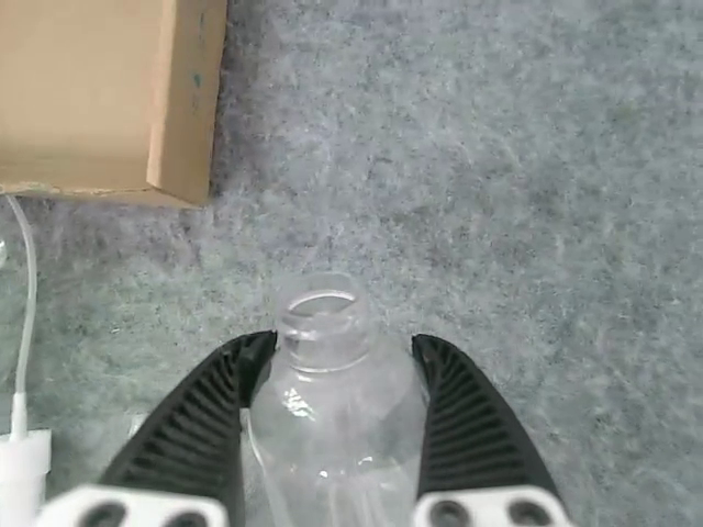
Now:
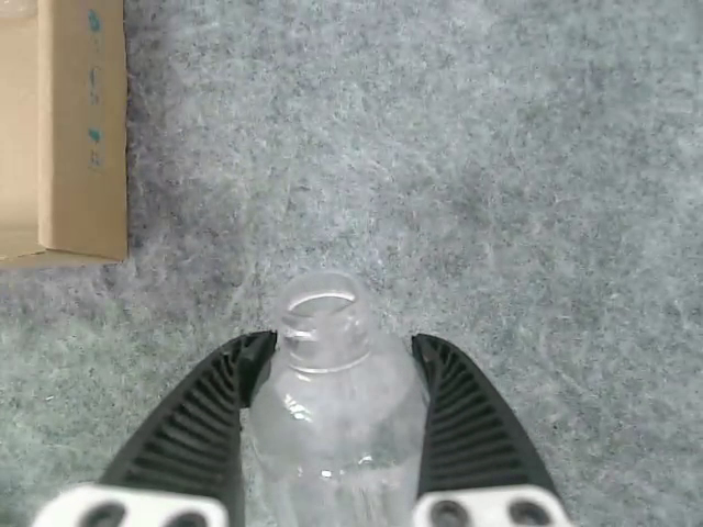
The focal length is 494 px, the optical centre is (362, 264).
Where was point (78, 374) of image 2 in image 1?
[145, 311]
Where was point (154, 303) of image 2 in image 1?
[226, 252]
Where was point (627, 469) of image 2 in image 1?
[663, 468]
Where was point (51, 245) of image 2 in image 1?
[158, 184]
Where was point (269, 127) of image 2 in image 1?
[359, 95]
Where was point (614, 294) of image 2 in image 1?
[674, 302]
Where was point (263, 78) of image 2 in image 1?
[359, 45]
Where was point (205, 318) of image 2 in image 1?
[275, 273]
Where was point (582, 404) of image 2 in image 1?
[628, 401]
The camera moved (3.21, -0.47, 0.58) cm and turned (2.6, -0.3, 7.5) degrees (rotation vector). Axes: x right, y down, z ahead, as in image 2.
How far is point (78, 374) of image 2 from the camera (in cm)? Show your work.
Match in image 1: (145, 311)
Lens distortion: small
With the camera's turn undone = (145, 311) rotated by (-2.6, 0.3, -7.5) degrees = (156, 361)
Parallax in x = 156 - 78 = 78 px
Pixels from centre = 156 - 362 = -206 px
Depth = (focal length × move right - pixels from centre × move ahead) / parallax = (494 × 3.21 - (-206) × 0.58) / 78 = (1585.74 - (-119.48)) / 78 = 1705.22 / 78 = 21.9 cm
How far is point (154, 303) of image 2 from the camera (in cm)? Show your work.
Match in image 1: (226, 252)
Lens distortion: small
With the camera's turn undone = (226, 252) rotated by (-2.6, 0.3, -7.5) degrees = (230, 292)
Parallax in x = 230 - 154 = 76 px
Pixels from centre = 230 - 362 = -132 px
Depth = (focal length × move right - pixels from centre × move ahead) / parallax = (494 × 3.21 - (-132) × 0.58) / 76 = (1585.74 - (-76.56)) / 76 = 1662.3 / 76 = 21.9 cm
